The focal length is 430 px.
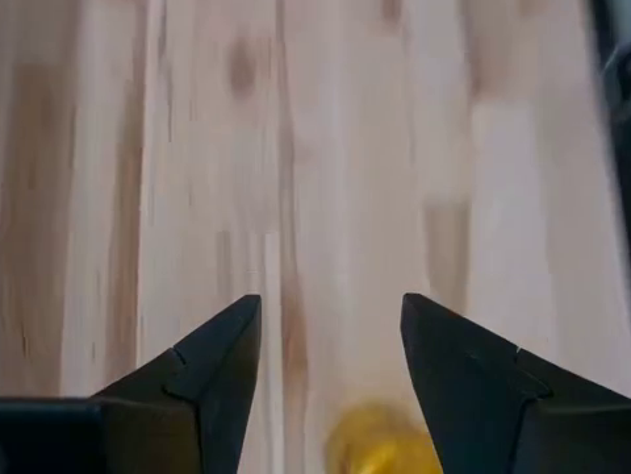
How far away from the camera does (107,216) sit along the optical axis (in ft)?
0.863

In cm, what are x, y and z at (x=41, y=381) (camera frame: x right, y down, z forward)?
(-16.3, 8.6, 24.4)

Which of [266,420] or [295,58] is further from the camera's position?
[295,58]

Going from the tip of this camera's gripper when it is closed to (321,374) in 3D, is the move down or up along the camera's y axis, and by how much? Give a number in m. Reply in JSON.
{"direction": "down", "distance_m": 0.064}

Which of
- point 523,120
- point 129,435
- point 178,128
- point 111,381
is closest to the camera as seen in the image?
point 129,435

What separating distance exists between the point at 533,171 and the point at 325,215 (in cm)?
14.6

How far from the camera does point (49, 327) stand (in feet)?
0.817

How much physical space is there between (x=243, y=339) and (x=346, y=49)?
265 millimetres

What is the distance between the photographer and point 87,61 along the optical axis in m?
0.279

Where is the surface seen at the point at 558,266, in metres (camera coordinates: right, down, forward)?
(0.160, 0.020, 0.285)

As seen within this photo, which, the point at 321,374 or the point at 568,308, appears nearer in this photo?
the point at 321,374

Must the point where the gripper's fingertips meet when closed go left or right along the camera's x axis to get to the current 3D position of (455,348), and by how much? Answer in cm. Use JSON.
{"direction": "right", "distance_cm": 2.0}

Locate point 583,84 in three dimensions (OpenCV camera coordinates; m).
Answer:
(0.190, -0.108, 0.309)

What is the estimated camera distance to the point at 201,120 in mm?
279

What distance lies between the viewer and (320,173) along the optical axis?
28.1 centimetres

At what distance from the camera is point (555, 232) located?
28.9 centimetres

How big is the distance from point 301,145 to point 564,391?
24.1cm

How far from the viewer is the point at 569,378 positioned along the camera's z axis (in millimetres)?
66

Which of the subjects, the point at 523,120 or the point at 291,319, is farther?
the point at 523,120

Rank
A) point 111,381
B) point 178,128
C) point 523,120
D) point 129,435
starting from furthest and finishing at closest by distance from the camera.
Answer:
point 523,120 > point 178,128 > point 111,381 > point 129,435

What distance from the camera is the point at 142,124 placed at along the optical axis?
275mm

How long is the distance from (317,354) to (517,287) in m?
0.137

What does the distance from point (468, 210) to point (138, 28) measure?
0.838 ft

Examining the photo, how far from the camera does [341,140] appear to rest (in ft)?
0.938

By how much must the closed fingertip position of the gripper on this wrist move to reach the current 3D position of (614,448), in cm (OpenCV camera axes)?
(2.6, 0.3, -6.3)

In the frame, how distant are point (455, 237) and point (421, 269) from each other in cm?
3.2

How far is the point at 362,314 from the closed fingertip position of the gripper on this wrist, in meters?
0.163
